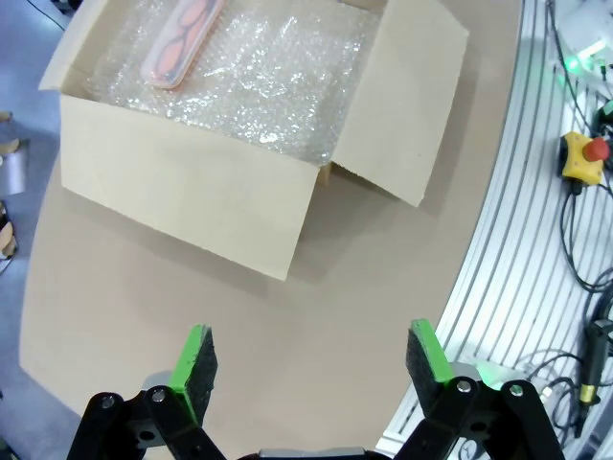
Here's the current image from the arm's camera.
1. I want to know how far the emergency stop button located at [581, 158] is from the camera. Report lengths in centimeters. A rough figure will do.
~47 cm
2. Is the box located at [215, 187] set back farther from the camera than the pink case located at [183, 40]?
no
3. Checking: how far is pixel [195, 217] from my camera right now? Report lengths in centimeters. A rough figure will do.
~36 cm
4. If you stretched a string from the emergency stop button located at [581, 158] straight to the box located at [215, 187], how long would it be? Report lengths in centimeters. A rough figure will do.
~60 cm
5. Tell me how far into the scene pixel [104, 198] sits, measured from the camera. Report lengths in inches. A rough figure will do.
~15 in
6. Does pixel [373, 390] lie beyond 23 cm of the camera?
yes
